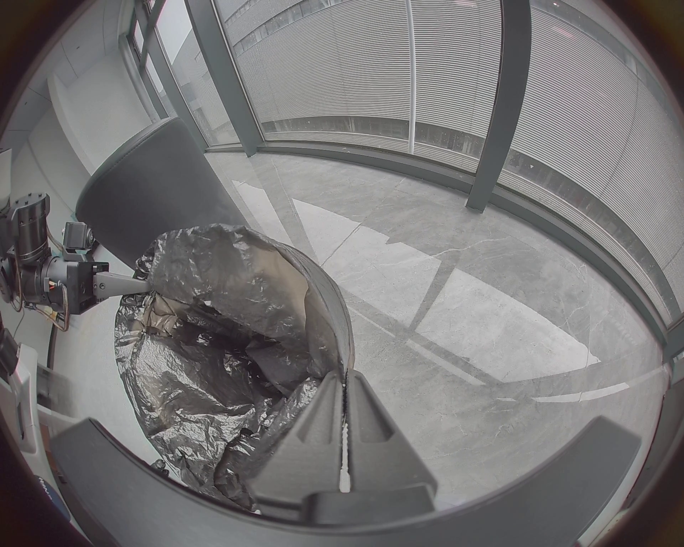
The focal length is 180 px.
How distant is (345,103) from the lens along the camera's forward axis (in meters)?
0.647

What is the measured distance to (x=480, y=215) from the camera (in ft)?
1.702

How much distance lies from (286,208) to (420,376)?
695 millimetres

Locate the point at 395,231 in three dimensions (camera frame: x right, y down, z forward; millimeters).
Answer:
(160, -126, 531)

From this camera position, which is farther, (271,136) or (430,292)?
(271,136)

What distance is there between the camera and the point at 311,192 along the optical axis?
0.717 m

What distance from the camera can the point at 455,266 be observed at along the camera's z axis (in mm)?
436

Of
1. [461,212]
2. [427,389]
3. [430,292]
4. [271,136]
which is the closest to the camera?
[427,389]

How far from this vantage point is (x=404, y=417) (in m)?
0.285

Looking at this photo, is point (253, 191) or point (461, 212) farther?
point (253, 191)

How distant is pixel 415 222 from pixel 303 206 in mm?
413

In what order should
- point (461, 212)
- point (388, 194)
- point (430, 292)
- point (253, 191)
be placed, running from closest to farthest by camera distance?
1. point (430, 292)
2. point (461, 212)
3. point (388, 194)
4. point (253, 191)

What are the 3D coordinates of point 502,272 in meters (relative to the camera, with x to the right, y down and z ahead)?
(0.433, -0.002, 0.401)

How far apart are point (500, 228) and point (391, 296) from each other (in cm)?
45.1

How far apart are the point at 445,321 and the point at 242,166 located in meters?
1.466

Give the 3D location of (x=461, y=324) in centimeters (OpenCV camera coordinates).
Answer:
(26.7, 11.2, 35.9)

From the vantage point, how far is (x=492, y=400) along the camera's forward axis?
26.1 centimetres

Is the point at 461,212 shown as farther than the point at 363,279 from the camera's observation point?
Yes

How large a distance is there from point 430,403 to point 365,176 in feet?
2.626

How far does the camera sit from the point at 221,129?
54.46 inches

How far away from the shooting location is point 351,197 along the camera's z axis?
65.5cm

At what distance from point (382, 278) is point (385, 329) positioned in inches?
5.10

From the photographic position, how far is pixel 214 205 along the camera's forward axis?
1.153ft
